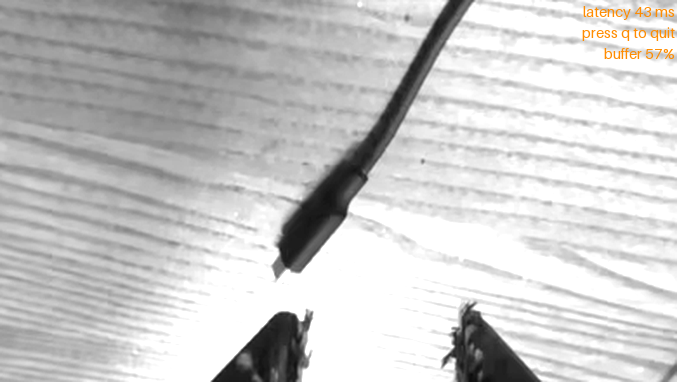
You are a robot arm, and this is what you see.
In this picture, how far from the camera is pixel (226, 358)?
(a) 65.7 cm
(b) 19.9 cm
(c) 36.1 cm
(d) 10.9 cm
b
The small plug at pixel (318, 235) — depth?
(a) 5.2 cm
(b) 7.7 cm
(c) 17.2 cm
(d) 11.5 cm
c
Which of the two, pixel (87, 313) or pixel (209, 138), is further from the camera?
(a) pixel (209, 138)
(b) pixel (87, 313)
b
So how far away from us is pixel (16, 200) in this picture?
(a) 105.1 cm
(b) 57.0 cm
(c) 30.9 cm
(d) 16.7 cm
d
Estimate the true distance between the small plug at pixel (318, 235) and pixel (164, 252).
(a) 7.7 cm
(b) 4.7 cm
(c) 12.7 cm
b
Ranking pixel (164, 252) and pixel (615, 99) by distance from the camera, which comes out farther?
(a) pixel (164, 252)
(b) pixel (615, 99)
a
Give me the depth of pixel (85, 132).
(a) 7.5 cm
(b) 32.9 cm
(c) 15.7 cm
c
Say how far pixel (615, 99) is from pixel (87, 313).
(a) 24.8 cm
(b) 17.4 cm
b
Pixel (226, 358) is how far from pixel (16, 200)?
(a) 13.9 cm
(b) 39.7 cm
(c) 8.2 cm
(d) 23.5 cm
c
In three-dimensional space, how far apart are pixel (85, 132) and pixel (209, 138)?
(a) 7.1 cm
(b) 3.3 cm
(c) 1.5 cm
b
